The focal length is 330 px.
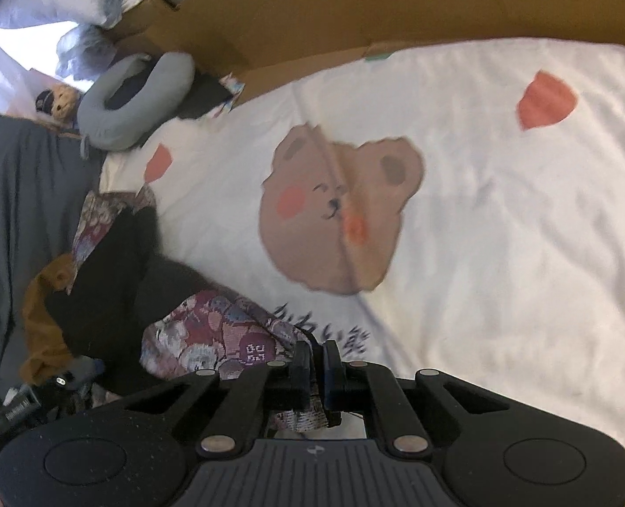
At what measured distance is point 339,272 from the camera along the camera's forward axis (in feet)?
0.936

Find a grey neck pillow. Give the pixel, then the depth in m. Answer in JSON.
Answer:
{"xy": [136, 101], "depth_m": 0.541}

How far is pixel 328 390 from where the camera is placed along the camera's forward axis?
0.099 metres

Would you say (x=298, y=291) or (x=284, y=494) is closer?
(x=284, y=494)

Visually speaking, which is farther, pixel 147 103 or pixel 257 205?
pixel 147 103

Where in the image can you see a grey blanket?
(8, 220)

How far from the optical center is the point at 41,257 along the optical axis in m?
0.576

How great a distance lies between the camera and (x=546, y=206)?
0.197m

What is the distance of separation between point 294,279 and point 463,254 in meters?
0.157

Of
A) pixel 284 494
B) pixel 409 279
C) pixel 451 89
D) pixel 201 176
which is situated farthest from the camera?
pixel 201 176

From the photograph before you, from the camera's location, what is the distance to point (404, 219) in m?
0.267

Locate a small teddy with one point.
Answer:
(61, 101)

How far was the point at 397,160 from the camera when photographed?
0.965ft

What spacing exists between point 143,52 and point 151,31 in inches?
3.97

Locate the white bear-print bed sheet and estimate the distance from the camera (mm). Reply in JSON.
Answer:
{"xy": [519, 246], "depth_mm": 202}

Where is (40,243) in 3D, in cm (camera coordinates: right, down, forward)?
(-64.3, -3.4, 57.2)

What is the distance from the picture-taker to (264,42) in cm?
52.3

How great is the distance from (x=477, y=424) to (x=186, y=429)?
0.070 meters

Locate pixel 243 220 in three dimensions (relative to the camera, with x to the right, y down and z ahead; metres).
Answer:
(-0.084, -0.041, 0.390)

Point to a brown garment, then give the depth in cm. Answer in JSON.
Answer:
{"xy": [43, 321], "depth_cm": 48.9}

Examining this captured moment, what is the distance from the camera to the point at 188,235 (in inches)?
17.87

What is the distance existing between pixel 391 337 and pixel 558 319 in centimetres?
12.5
